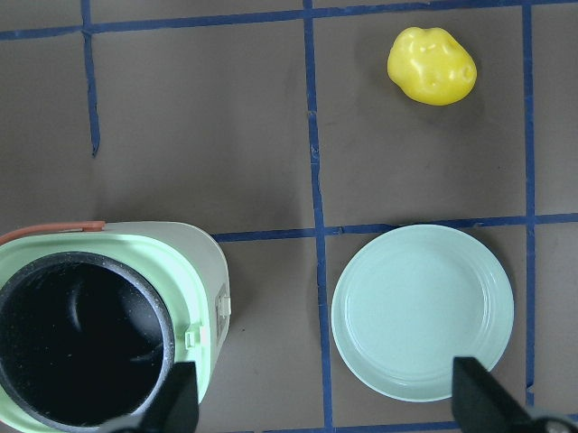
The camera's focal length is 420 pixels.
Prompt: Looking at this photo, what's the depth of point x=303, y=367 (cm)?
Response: 48.7 centimeters

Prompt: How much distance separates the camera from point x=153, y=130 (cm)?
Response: 46.2 centimeters

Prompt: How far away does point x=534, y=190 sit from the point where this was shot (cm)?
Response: 46.4 centimeters

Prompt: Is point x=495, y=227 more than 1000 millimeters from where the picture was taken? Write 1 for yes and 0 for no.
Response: 0

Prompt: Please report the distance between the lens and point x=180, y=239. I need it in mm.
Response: 353 millimeters

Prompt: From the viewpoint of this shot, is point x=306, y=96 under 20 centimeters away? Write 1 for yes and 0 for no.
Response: 0

